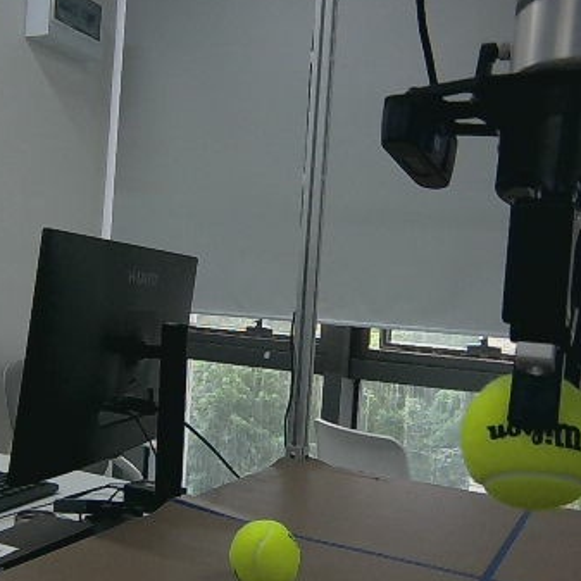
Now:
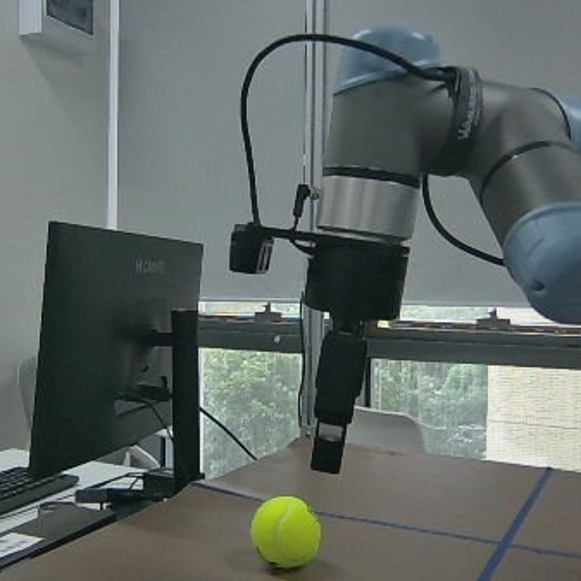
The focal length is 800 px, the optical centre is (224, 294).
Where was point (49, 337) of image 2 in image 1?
[36, 343]
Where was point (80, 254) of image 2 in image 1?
[72, 262]
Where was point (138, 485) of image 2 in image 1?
[119, 497]
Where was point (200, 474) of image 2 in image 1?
[182, 490]
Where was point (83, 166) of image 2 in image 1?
[82, 171]
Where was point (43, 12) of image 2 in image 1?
[51, 15]
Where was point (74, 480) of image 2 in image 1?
[54, 488]
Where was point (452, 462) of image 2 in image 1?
[436, 491]
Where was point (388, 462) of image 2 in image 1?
[372, 488]
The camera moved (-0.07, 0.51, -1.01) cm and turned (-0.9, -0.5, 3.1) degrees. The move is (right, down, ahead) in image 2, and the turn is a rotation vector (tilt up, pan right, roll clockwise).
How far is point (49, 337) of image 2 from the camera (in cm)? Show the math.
Match in image 1: (36, 343)
Lens distortion: small
Without the rotation = (36, 343) rotated by (0.9, 0.5, -3.1) degrees = (46, 340)
Shift in x = 46 − 49 = -3 px, too small to triangulate
Depth ≈ 96.4 cm
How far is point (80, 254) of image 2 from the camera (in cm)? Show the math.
Match in image 1: (72, 262)
Lens distortion: small
Without the rotation = (72, 262) rotated by (0.9, 0.5, -3.1) degrees = (77, 258)
Shift in y = 258 − 254 = 4 px, too small to triangulate
Depth ≈ 101.7 cm
